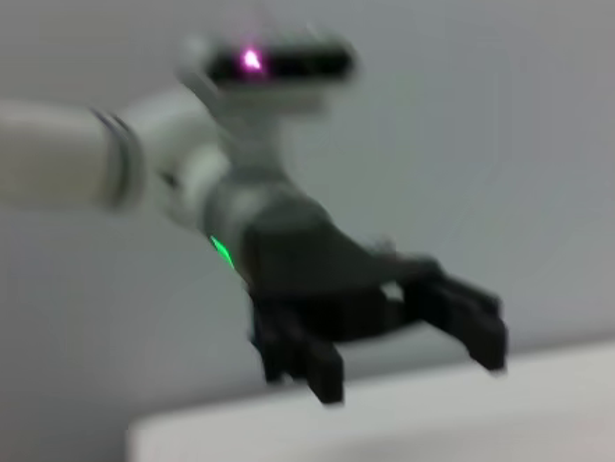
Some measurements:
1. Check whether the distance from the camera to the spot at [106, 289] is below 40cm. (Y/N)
N.
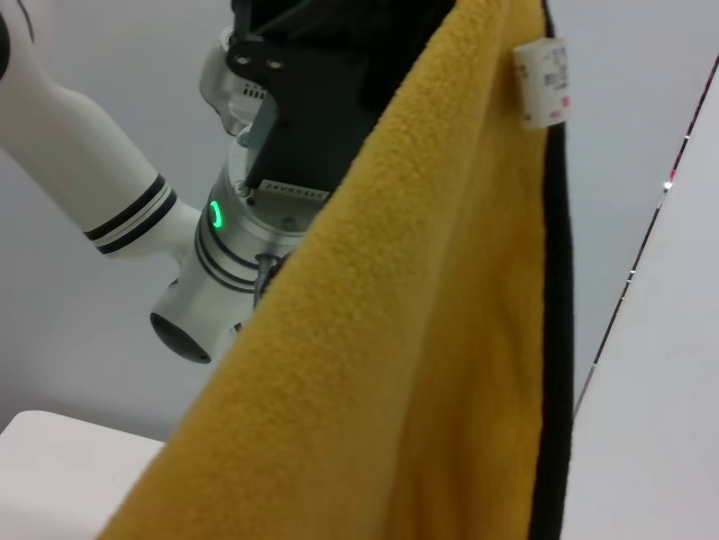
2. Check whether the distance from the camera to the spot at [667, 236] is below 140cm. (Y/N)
Y.
